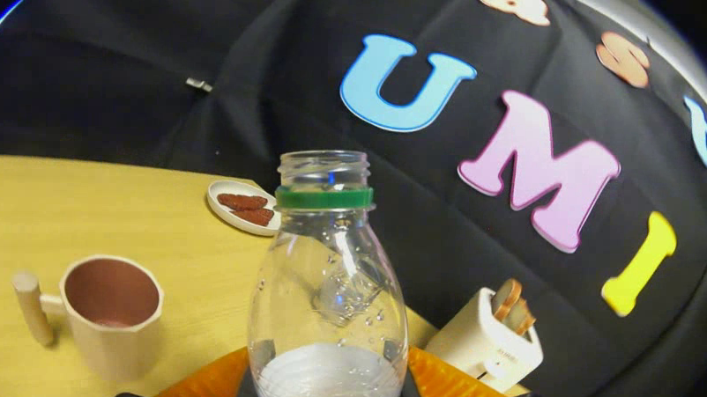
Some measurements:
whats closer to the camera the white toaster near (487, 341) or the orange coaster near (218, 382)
That would be the orange coaster.
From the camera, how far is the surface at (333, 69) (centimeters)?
Around 77.5 cm.
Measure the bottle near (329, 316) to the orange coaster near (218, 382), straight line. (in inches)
About 2.5 in, straight-line.
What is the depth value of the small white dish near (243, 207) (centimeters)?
I'd estimate 57.9 cm.
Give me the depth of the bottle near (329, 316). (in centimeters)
It's about 8.3 cm away.
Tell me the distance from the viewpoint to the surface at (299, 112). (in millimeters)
I'd estimate 817 mm.
